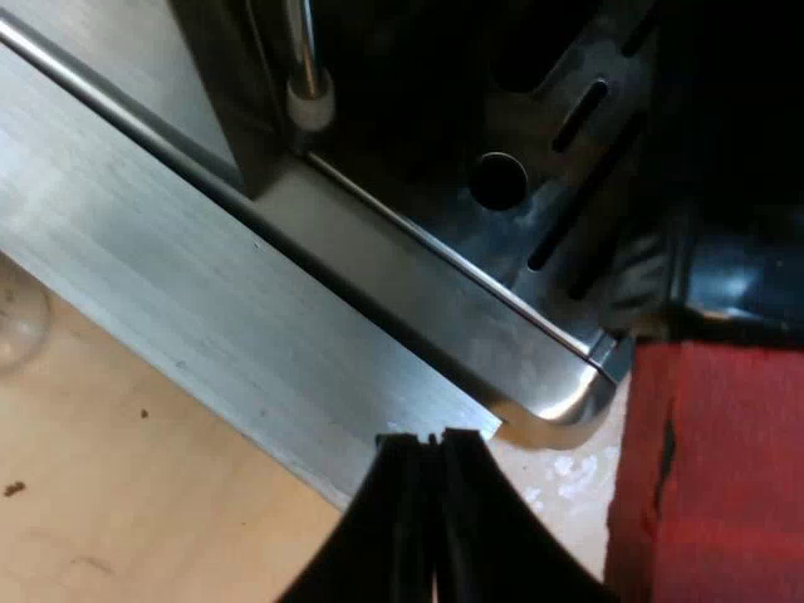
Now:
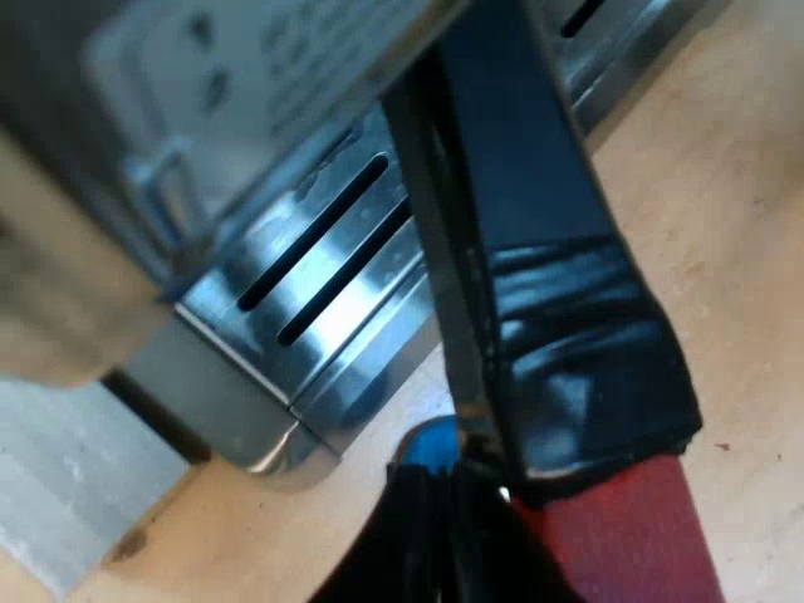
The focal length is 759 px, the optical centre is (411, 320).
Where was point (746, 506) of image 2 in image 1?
out of view
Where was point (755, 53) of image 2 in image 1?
out of view
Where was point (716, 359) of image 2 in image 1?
out of view
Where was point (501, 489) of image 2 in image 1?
on the gripper
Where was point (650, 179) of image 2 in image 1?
out of view
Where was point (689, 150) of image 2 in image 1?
out of view
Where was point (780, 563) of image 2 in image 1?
out of view
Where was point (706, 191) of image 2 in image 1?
out of view
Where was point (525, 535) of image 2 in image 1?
on the gripper
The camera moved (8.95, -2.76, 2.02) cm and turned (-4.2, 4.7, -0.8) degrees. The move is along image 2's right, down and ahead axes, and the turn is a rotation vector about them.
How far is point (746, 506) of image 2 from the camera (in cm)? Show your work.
Same point in image 1: out of view, so can't triangulate
Depth by eye: about 29.8 cm
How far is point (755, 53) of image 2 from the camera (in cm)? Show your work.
Same point in image 1: out of view, so can't triangulate
Depth by eye: about 32.3 cm
